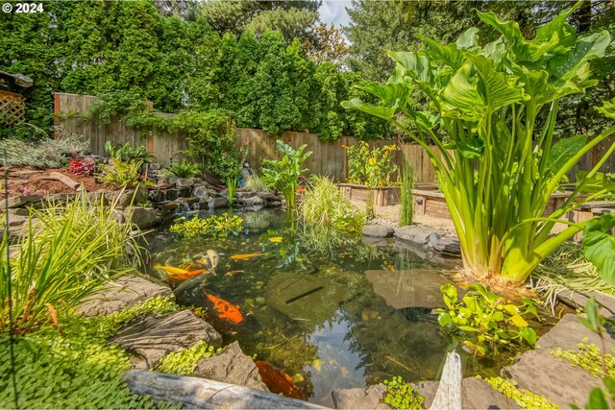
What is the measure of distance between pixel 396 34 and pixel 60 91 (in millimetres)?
15099

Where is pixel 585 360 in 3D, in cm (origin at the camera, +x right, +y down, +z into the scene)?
(135, 76, 142)

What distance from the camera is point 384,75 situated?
15.6 metres

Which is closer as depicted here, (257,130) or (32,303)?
(32,303)

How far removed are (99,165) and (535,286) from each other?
6.32 m

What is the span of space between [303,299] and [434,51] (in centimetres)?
215

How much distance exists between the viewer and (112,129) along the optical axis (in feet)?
23.0

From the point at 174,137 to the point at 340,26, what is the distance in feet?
42.3

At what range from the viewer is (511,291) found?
7.47 ft

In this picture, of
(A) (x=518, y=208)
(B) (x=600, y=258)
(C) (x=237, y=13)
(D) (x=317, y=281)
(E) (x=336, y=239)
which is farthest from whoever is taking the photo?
(C) (x=237, y=13)

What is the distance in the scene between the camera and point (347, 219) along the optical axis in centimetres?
489

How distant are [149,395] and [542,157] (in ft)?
9.44

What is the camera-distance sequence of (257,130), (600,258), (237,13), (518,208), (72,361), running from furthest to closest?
(237,13)
(257,130)
(518,208)
(600,258)
(72,361)

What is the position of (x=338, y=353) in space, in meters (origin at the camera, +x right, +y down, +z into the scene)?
(0.18, 0.86, 1.68)

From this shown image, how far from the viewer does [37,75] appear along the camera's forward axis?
650 cm

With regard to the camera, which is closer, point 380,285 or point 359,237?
point 380,285

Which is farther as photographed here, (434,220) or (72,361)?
(434,220)

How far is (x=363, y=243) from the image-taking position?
13.3 ft

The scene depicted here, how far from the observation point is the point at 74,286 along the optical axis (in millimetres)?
1561

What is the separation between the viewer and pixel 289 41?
15438 mm

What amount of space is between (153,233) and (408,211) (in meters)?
3.86

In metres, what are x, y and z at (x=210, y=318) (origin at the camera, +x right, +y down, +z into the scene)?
(-0.66, 0.78, 2.00)

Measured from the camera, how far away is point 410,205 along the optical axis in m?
4.50
